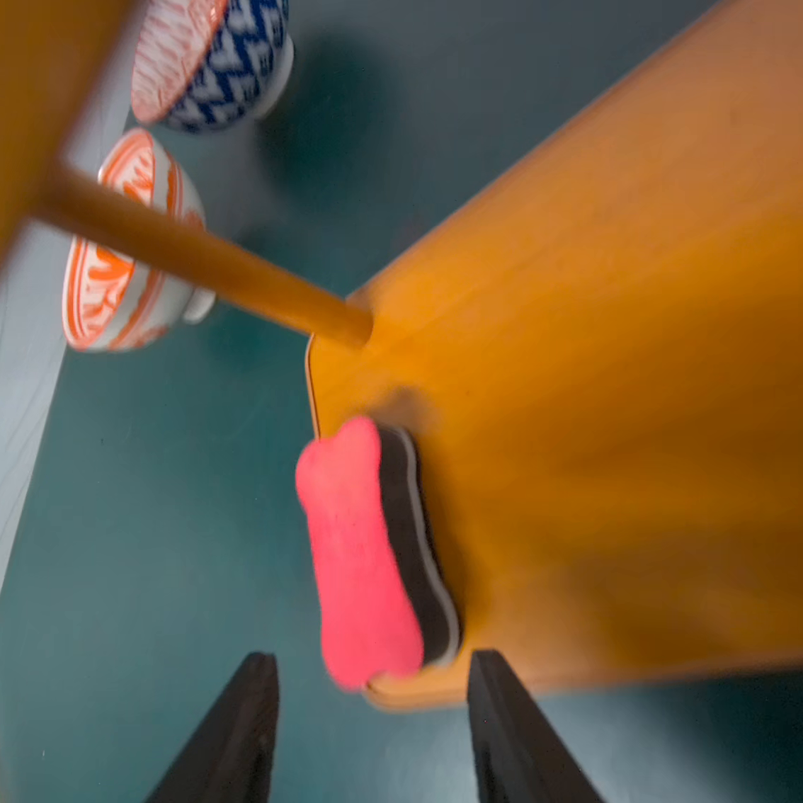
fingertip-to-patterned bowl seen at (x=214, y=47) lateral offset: left: 7.2 cm
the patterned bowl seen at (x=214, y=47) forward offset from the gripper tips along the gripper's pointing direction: 20.8 cm
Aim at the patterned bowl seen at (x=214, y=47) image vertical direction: up
